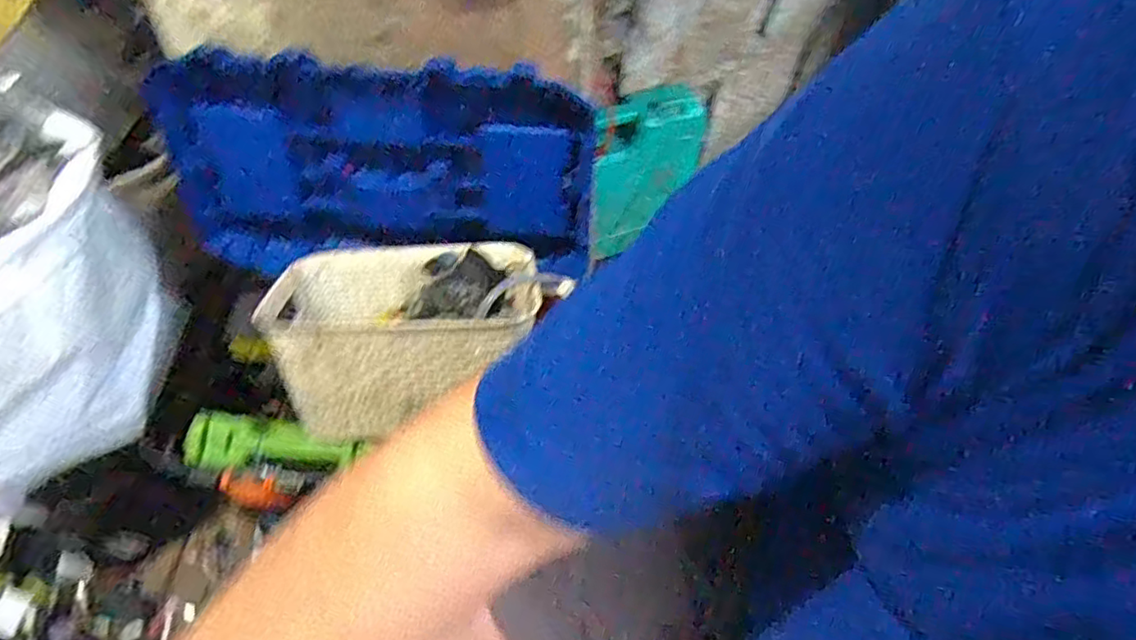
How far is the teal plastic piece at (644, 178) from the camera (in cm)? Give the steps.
Opposite edges: (632, 93), (621, 252)
True span ≈ 23.1 cm
Span in pixels = √((632 − 621)² + (252 − 93)²) = 159 px
Focal length ≈ 630 px
Distance from the camera = focal length × true span / span in pixels = 630 × 23.1 / 159 = 91.5 cm
